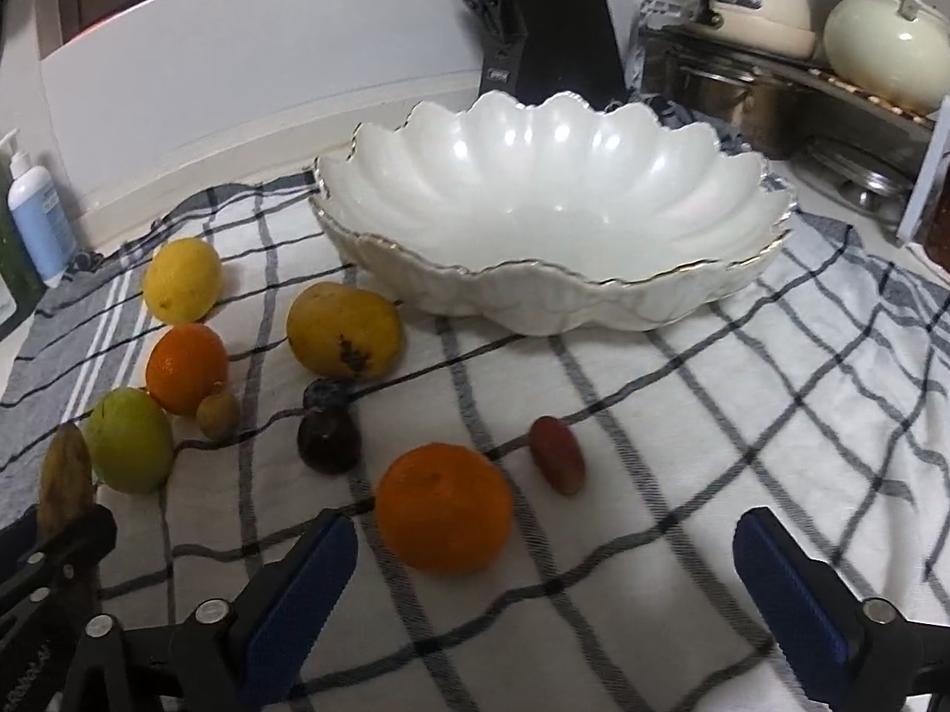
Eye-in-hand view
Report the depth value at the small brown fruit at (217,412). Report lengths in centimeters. Looks like 17.5 cm.
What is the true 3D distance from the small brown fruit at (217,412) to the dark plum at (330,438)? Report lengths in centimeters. About 6.6 cm, straight-line.
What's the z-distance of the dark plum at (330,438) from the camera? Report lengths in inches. Roughly 6.7 in.
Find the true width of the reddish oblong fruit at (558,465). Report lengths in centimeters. I'd put it at 1.9 cm.
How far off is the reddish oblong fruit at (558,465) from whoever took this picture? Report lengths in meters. Roughly 0.172 m from the viewpoint.
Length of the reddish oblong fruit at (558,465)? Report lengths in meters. Roughly 0.033 m.
